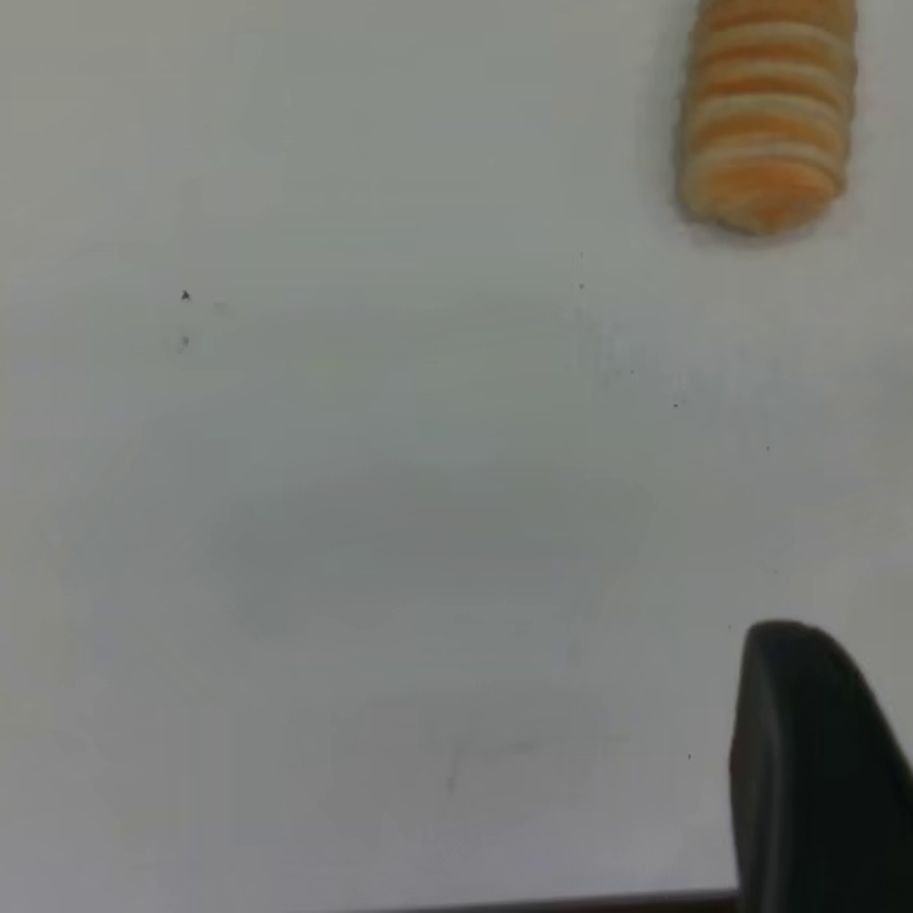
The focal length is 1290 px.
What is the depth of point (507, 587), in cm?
44.9
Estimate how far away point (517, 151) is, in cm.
53.3
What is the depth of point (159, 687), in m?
0.44
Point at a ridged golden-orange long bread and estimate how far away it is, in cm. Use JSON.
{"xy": [770, 73], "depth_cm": 49.2}
